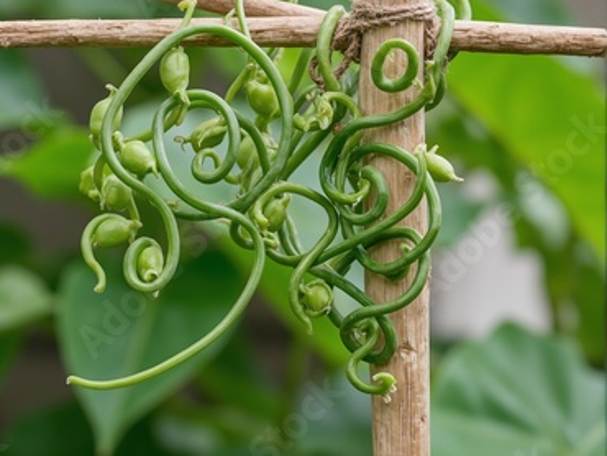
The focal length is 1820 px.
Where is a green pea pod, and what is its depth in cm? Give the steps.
Location: (100, 114)
Opposite edges: (92, 140), (114, 86)
Span in pixels = √((114 - 92)² + (140 - 86)²) = 58 px
Physical span ≈ 2.1 cm
Depth = focal length × physical span / span in pixels = 1820 × 2.1 / 58 = 65.9 cm
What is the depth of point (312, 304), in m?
0.660
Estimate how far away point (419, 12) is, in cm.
66.0
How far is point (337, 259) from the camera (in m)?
0.678
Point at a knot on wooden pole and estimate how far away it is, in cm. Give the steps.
Location: (378, 20)
Opposite edges: (312, 61), (435, 10)
Span in pixels = √((435 - 312)² + (61 - 10)²) = 133 px
Physical span ≈ 4.8 cm
Depth = focal length × physical span / span in pixels = 1820 × 4.8 / 133 = 65.7 cm
